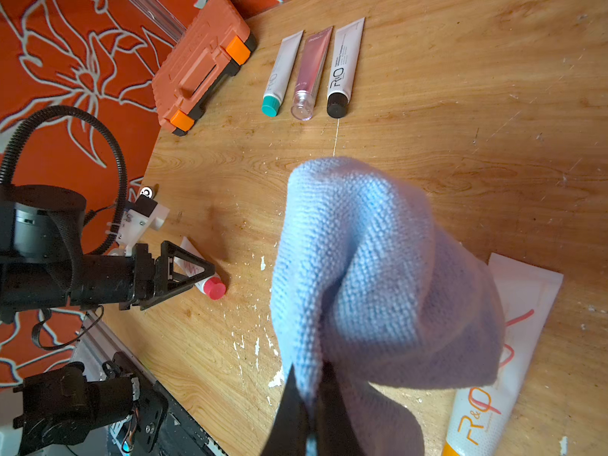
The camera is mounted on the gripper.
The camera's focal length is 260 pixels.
### What distance is there between the point at (590, 276) and the point at (44, 241)?
(A) 1035 mm (B) 488 mm (C) 2197 mm
B

### How much further from the lens than the point at (44, 241) is the point at (130, 255)?
(A) 107 mm (B) 75 mm (C) 152 mm
B

### What's the distance from my viewpoint to the point at (79, 125)?
(A) 2350 mm (B) 1185 mm (C) 4659 mm (D) 598 mm
D

